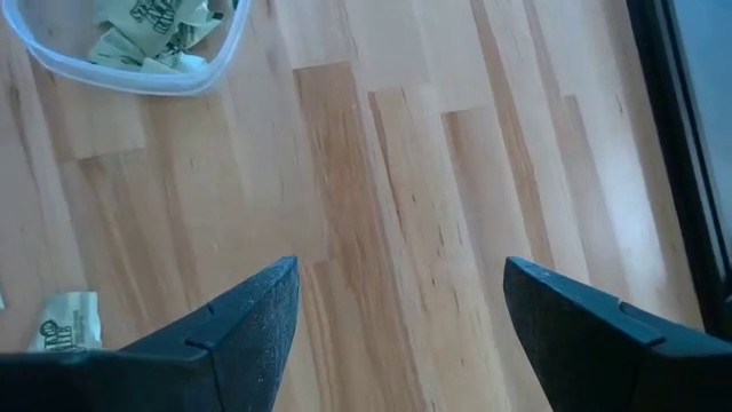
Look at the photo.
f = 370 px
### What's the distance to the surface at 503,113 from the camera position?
Around 26.1 centimetres

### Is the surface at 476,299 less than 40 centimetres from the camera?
Yes

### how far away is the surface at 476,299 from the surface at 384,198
Around 9.2 centimetres

